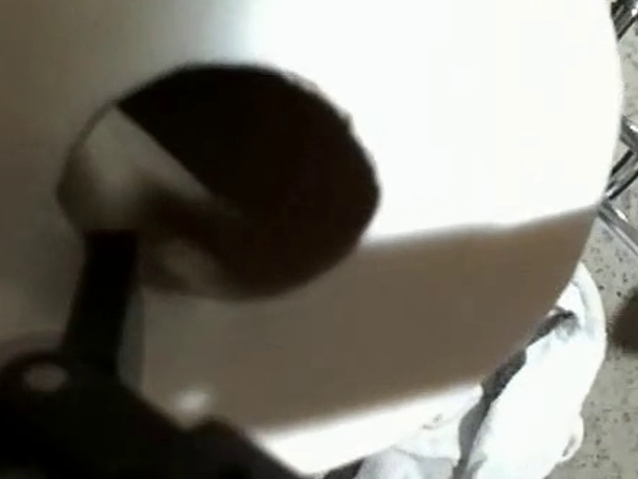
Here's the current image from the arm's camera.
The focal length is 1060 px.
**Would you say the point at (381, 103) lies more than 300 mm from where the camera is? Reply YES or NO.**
NO

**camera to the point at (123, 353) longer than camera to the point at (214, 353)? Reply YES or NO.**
NO

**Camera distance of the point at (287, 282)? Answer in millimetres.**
164

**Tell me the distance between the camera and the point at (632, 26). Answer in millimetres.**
493

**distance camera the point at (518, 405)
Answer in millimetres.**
538

